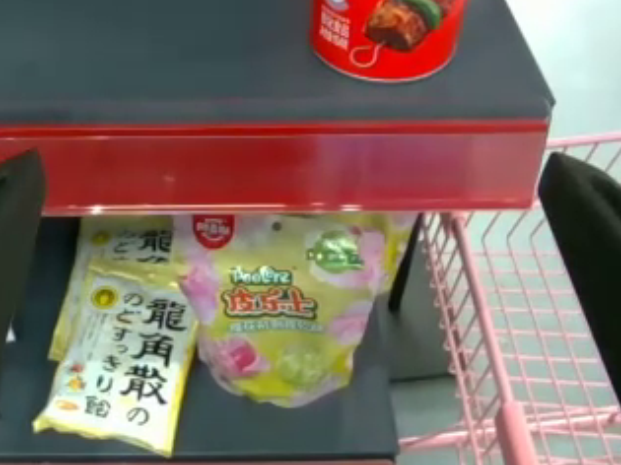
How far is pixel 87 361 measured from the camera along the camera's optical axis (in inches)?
23.96

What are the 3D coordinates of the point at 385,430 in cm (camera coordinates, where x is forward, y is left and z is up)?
(61.9, -6.7, -18.4)

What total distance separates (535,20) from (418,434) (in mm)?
1262

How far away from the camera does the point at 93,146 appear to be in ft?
0.867

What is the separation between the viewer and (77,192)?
272 millimetres

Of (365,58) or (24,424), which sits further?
(24,424)

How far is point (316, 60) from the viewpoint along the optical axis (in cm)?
28.9

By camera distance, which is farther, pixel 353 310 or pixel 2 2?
pixel 353 310

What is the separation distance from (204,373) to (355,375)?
0.149 meters

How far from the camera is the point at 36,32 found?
0.293m

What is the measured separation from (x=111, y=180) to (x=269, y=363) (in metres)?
0.349

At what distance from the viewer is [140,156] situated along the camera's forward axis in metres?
0.269

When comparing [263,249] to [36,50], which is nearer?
[36,50]

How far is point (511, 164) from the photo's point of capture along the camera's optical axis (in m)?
0.289

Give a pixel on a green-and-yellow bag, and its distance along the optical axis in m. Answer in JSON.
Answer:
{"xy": [290, 314], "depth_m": 0.550}

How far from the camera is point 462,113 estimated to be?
0.277 m

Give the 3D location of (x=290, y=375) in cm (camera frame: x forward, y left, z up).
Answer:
(59.8, 2.0, -13.0)

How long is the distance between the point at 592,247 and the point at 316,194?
17.8 cm
